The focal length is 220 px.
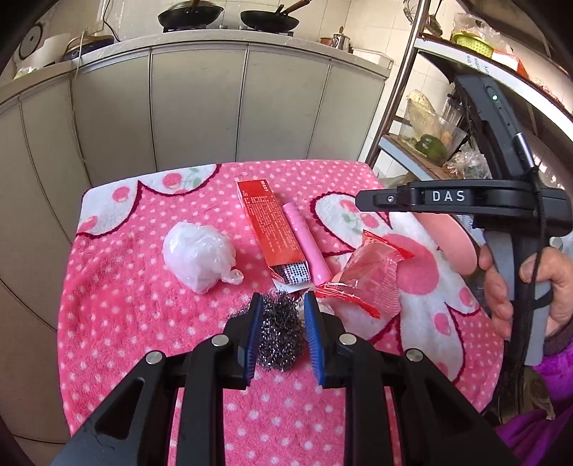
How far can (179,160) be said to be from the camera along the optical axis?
906 mm

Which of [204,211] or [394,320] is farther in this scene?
[204,211]

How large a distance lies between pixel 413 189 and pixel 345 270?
102 millimetres

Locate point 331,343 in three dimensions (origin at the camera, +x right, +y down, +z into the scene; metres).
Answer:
(0.018, 0.039, 0.079)

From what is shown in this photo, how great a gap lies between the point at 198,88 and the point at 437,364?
106.0 centimetres

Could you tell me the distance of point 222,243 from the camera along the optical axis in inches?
6.90

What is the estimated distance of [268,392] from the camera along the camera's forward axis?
0.144 m

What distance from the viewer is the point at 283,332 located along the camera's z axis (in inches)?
5.94

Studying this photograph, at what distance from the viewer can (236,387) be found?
0.065 meters

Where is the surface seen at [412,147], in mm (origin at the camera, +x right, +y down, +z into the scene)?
(394, -300, 555)

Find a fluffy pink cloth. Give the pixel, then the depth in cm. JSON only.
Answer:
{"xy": [118, 323], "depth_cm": 14.8}

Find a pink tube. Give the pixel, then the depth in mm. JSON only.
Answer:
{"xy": [306, 244], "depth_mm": 230}

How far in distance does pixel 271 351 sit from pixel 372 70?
128.8cm

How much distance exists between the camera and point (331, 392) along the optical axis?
15.0 centimetres

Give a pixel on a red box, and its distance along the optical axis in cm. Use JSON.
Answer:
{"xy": [270, 226], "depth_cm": 23.1}

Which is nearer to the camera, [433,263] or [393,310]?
[393,310]

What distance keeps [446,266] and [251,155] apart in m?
1.002

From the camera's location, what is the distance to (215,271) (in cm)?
17.5

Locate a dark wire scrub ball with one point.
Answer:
[281, 333]

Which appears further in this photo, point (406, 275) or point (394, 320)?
point (406, 275)

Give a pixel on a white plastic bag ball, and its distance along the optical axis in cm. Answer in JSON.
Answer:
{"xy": [197, 258], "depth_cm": 16.4}

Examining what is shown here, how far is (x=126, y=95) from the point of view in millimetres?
561
